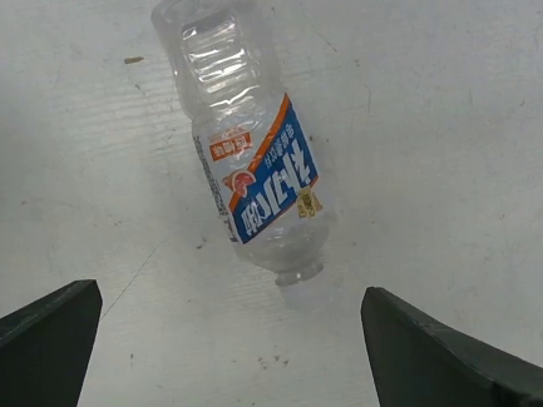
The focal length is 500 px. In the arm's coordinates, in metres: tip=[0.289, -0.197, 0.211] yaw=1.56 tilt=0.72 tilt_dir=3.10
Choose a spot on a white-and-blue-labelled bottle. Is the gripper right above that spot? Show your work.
White-and-blue-labelled bottle: at (255, 173)
Going straight down, the gripper lands at: (234, 229)
Error right in the image: about 0.012 m
Error up in the image: about 0.032 m
Image right, in the arm's axes = (cos(yaw), sin(yaw)) = (cos(1.56), sin(1.56)) = (0.011, 1.000)
Image up, in the arm's axes = (-sin(yaw), cos(yaw)) = (-1.000, 0.011)
Move = error right * image right + error up * image up = 0.012 * (0.011, 1.000) + 0.032 * (-1.000, 0.011) = (-0.032, 0.012) m
Goal = tip + move = (0.289, -0.197) + (-0.032, 0.012) = (0.257, -0.185) m
Distance to move = sqrt((-0.032)^2 + 0.012^2) = 0.034 m
Lined up (within 0.02 m)? 0.034 >= 0.02, so no
